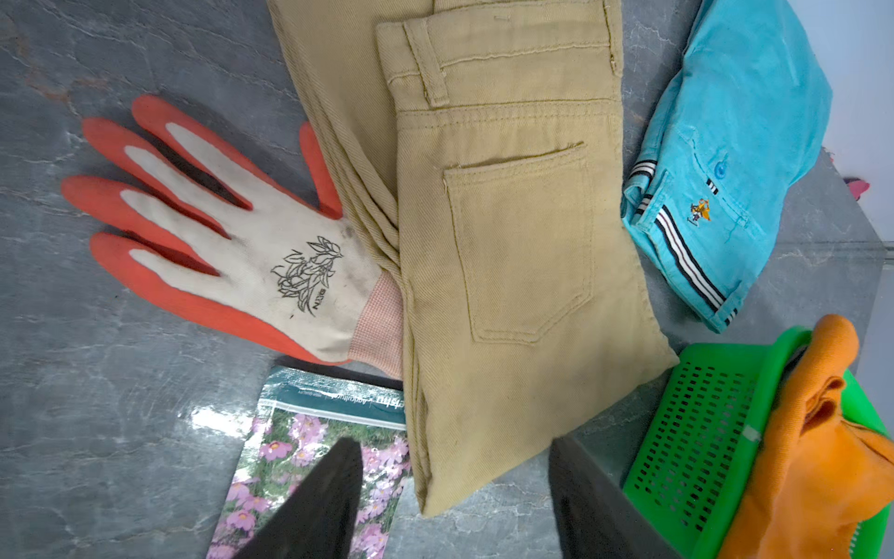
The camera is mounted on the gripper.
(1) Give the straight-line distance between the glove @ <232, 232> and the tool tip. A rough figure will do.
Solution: Approx. 16 cm.
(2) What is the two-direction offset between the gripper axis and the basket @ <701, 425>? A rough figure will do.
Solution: 23 cm right and 16 cm down.
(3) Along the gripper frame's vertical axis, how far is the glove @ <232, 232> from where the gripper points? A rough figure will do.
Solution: 3 cm up.
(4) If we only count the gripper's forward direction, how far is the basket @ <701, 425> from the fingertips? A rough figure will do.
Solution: Approx. 14 cm.
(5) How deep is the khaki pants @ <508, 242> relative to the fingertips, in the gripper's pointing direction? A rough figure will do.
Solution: Approx. 15 cm.
